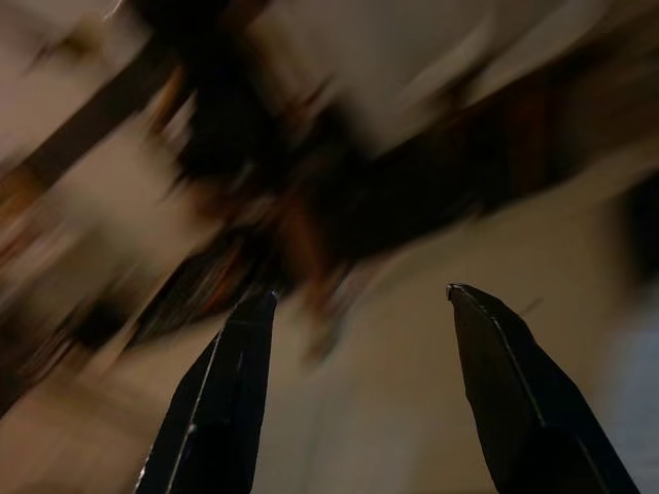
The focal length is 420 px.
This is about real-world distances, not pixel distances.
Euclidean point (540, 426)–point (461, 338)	35 millimeters
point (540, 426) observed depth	66 millimeters
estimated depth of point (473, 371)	94 millimeters
